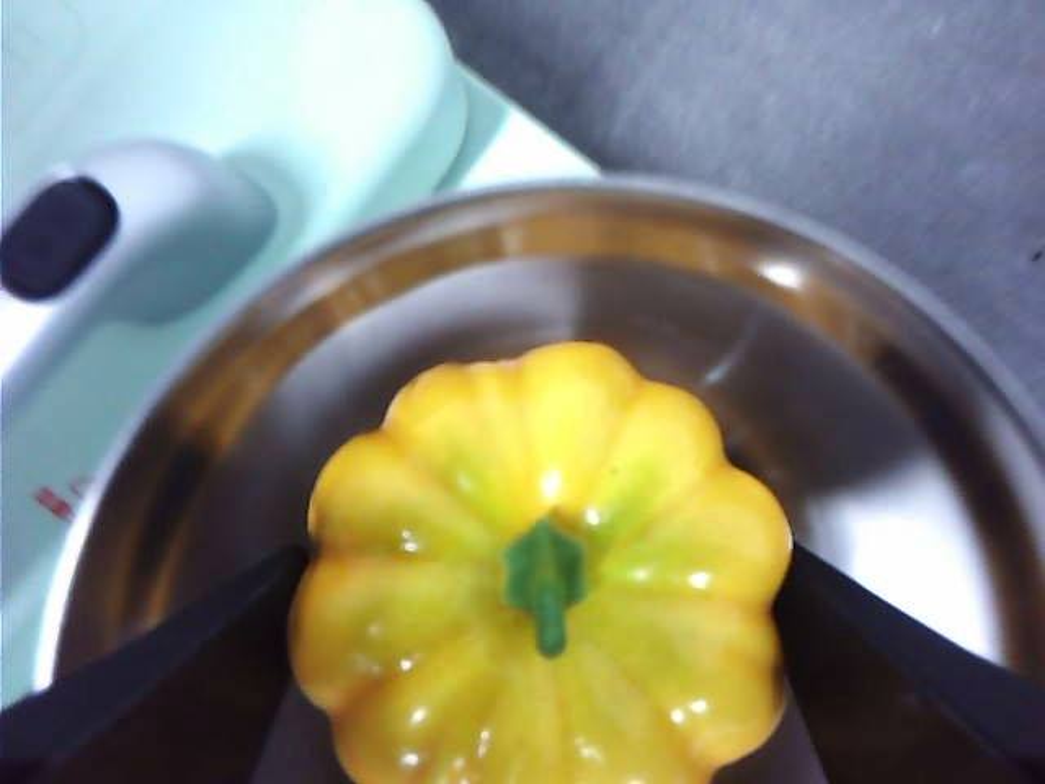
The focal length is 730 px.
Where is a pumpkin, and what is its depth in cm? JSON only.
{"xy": [547, 564], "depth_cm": 8.7}
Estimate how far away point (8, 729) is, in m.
0.07
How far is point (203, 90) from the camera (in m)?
0.16
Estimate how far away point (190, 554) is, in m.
0.12
